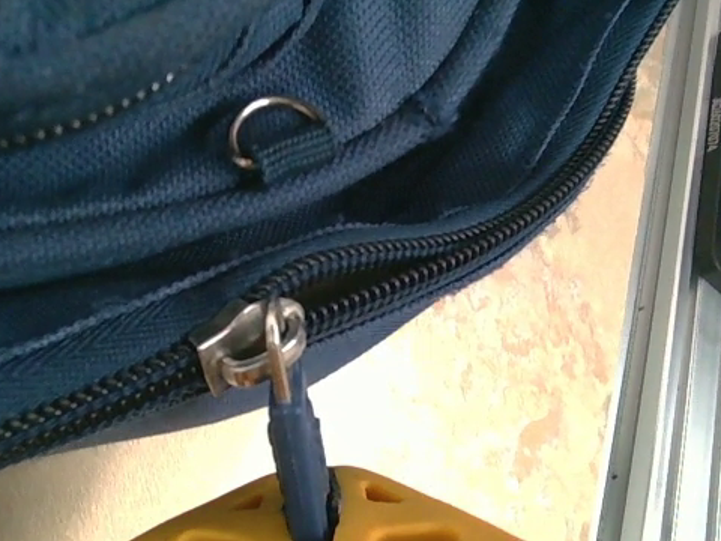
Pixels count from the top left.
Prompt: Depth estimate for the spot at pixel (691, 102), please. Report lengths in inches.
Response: 14.2in

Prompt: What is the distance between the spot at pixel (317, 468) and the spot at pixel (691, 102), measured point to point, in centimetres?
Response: 37.3cm

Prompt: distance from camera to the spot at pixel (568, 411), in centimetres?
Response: 23.2cm

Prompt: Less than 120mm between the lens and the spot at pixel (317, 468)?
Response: yes

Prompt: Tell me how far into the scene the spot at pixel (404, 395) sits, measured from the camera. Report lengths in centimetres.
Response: 19.1cm

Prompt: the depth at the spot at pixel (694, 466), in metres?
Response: 0.269m

